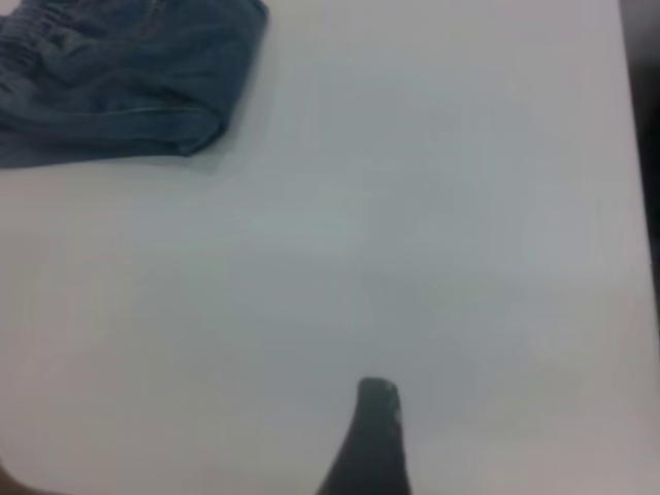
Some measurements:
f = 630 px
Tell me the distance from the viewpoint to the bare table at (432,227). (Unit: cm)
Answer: 49.9 cm.
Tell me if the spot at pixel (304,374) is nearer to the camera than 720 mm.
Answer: yes
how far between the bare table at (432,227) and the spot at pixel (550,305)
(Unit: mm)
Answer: Estimated: 105 mm.
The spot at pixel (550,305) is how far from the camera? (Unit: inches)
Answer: Estimated at 18.2 in.
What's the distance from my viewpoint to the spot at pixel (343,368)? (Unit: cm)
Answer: It's 43.6 cm away.
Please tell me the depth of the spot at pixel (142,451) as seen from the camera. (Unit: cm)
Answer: 40.9 cm, roughly.
